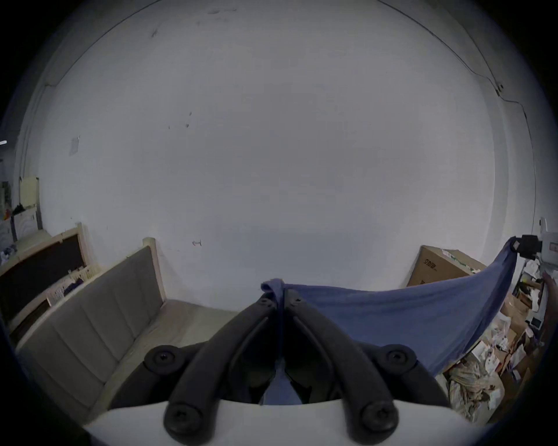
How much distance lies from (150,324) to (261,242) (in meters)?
0.725

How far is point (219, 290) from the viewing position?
2.548 ft

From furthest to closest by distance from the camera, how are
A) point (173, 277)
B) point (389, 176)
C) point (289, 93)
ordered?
point (173, 277) → point (389, 176) → point (289, 93)

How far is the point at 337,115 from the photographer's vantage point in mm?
587

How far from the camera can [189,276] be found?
75.7 centimetres

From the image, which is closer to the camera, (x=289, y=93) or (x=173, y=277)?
(x=289, y=93)

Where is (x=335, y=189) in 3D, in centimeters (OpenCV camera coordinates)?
(23.9, -14.5, 66.9)

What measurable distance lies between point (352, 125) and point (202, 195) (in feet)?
2.389

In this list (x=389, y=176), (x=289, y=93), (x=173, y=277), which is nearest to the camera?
(x=289, y=93)

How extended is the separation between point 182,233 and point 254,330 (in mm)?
776

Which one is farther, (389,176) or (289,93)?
(389,176)

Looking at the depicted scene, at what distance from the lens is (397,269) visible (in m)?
0.782

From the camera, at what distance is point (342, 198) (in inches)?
26.76

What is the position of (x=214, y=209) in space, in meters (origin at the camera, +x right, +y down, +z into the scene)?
(-0.281, -0.063, 0.679)

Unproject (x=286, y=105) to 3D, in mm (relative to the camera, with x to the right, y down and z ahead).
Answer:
(31, -494, 577)

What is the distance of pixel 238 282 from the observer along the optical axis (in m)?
0.766

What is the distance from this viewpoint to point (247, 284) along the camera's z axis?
77.0cm

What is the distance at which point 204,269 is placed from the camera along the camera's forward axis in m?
0.748

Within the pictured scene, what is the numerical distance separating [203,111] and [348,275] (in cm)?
104.6

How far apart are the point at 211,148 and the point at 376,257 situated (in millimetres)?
944

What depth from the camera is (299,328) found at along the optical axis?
0.071m

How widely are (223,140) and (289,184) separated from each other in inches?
13.42
